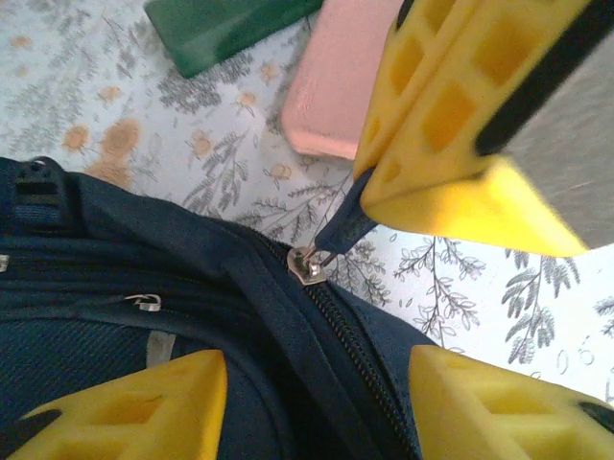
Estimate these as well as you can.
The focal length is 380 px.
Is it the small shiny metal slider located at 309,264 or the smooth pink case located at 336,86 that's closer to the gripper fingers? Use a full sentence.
Between the small shiny metal slider located at 309,264 and the smooth pink case located at 336,86, the closer to the fingers is the small shiny metal slider.

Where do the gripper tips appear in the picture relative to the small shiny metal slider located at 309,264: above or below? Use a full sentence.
In the picture, the gripper tips are below the small shiny metal slider located at 309,264.

